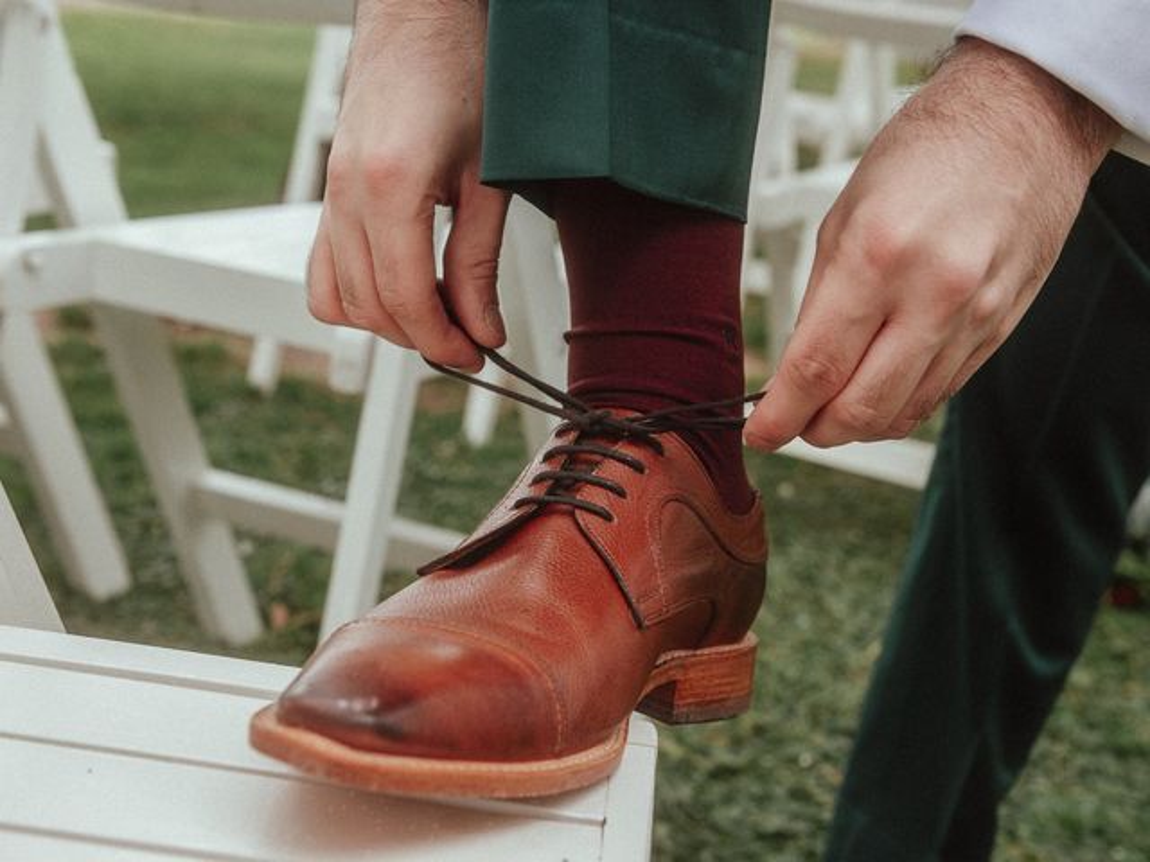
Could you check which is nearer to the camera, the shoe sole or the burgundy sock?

shoe sole

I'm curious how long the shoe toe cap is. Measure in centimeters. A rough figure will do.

11

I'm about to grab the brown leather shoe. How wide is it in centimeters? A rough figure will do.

13

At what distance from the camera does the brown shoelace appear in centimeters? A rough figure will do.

117

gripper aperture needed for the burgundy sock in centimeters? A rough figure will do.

9

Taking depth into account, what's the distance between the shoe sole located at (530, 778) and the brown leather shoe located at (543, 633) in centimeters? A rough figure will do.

8

